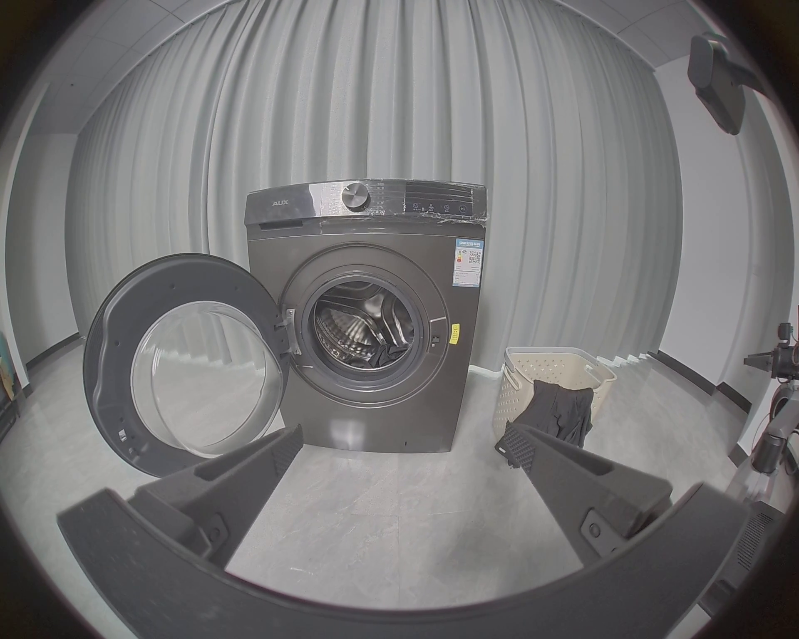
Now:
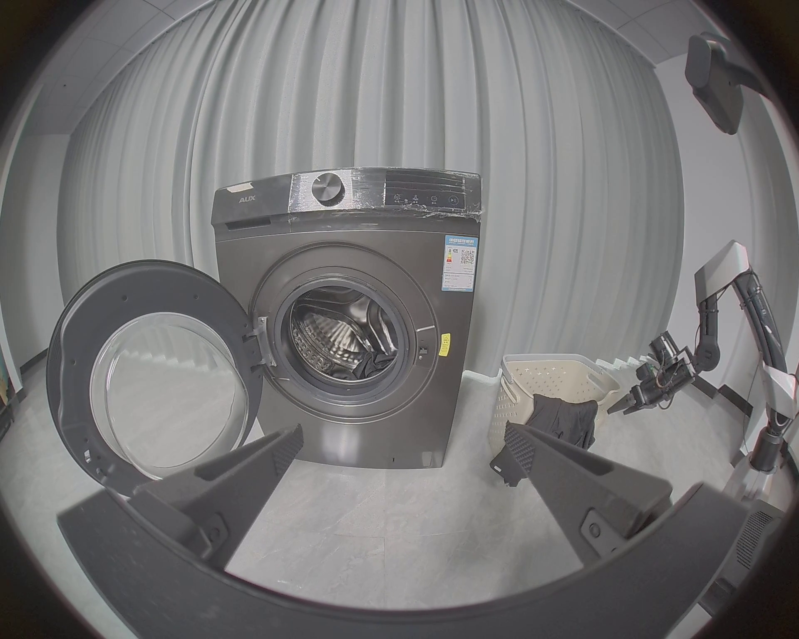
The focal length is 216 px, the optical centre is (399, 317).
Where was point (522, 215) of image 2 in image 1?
[523, 218]
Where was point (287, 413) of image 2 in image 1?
[309, 399]
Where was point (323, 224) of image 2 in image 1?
[350, 227]
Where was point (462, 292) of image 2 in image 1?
[471, 288]
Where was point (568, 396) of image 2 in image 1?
[566, 384]
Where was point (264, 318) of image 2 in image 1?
[292, 311]
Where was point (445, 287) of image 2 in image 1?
[455, 283]
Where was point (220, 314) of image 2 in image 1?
[256, 305]
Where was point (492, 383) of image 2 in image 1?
[496, 377]
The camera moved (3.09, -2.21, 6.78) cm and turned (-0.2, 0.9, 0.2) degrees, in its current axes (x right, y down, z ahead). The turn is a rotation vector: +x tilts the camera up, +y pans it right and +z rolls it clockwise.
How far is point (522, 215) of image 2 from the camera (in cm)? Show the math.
Match in image 1: (523, 218)
Lens distortion: too large to triangulate
Estimated depth ≈ 86.5 cm
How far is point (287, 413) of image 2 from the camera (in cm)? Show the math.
Match in image 1: (309, 399)
Lens distortion: too large to triangulate
Estimated depth ≈ 55.2 cm
